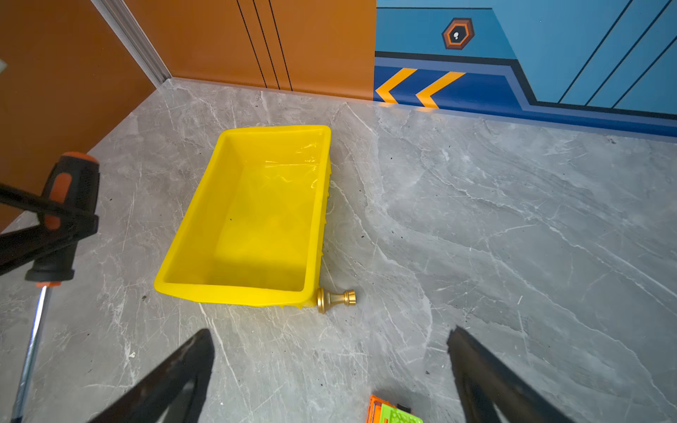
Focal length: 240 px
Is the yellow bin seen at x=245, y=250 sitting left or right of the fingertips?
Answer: left
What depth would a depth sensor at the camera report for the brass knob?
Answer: roughly 28.2 cm
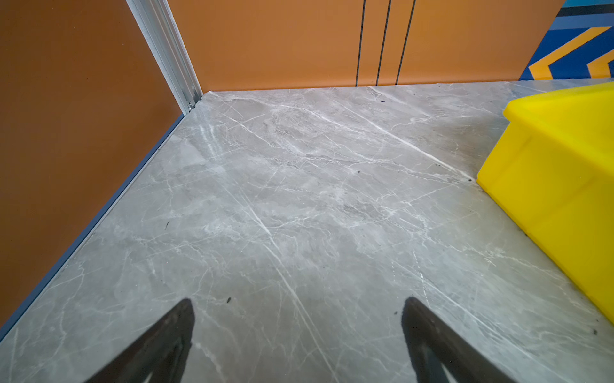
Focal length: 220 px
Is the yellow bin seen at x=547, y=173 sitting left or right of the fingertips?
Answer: right
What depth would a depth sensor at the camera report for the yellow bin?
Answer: roughly 15.4 cm
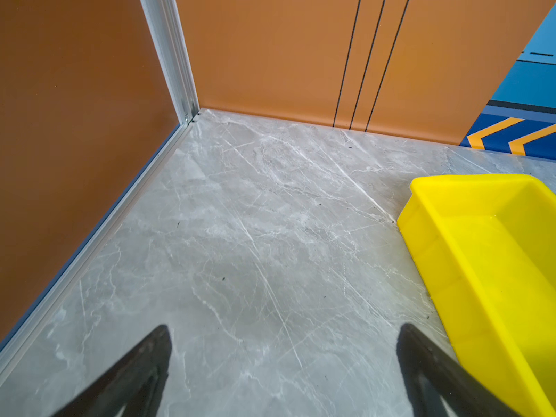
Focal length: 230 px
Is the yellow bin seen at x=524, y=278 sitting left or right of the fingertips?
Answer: right
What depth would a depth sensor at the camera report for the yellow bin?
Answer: roughly 30.0 cm
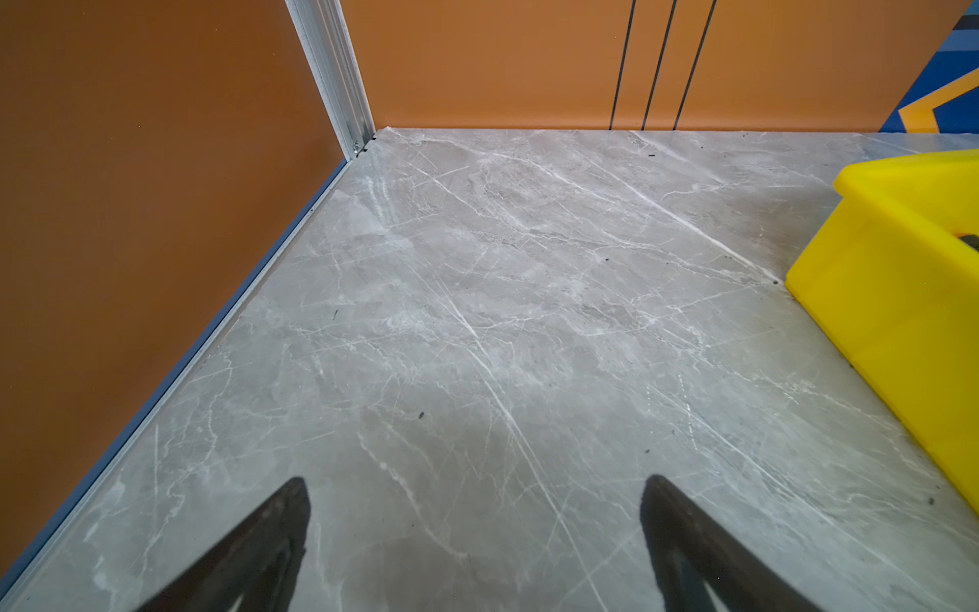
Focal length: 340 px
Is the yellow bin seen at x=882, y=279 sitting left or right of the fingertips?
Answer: right
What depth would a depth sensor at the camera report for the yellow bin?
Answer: roughly 17.3 cm
